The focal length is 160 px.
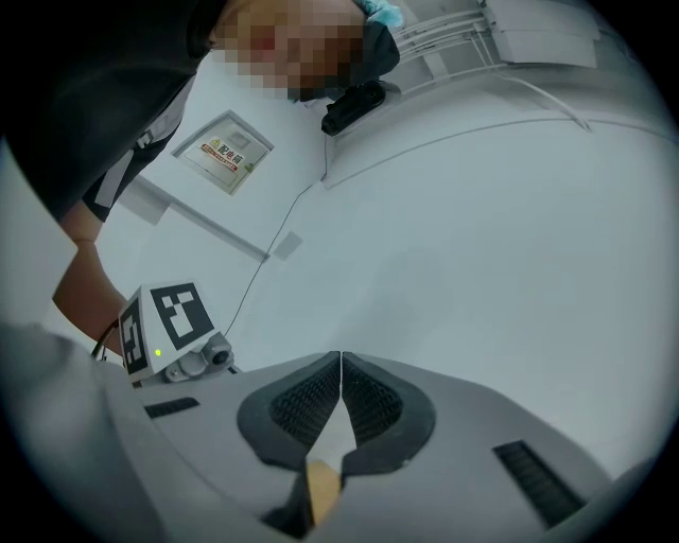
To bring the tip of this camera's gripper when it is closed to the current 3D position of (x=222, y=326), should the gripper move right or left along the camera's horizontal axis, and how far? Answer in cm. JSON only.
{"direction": "left", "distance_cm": 65.0}

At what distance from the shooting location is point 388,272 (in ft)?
1.645

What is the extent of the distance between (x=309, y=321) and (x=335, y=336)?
0.154m

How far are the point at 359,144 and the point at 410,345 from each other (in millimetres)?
1497

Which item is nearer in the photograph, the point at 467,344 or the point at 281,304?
the point at 467,344

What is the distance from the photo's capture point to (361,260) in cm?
59.8

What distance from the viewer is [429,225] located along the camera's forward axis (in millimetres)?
478

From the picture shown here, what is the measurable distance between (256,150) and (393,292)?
1.264 meters

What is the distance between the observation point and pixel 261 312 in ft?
2.942

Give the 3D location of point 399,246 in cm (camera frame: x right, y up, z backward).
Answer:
(19.1, 8.2, -51.8)

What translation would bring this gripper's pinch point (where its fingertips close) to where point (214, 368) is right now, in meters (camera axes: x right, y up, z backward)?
(-0.129, -0.051, -0.021)

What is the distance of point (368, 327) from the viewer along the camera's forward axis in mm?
459

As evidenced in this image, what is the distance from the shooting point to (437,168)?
0.550m

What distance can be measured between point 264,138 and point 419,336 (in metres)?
1.489

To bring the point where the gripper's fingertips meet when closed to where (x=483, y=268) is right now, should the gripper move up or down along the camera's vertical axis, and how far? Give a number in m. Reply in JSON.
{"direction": "up", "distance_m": 0.058}

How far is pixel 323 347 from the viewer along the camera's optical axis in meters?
0.521

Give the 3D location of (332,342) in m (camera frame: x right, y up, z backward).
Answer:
(-0.034, -0.239, -0.510)

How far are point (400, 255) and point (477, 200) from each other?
313mm

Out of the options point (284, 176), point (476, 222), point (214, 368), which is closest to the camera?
point (214, 368)

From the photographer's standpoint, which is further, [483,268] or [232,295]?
[232,295]

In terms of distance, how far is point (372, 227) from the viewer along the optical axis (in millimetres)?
638

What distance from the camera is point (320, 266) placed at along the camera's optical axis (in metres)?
0.738

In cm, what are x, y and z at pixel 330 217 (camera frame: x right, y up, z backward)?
(-7.0, 30.4, -88.9)

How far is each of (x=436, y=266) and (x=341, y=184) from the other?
0.886 metres

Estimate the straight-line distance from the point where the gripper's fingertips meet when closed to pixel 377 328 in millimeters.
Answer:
369

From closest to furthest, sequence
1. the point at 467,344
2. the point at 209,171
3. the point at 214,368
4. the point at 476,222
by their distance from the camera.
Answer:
the point at 214,368, the point at 467,344, the point at 476,222, the point at 209,171

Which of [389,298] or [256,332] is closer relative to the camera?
[389,298]
